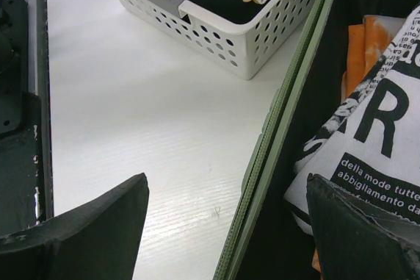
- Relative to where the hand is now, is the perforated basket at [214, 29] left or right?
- left
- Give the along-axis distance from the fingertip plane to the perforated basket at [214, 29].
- 15.0 cm
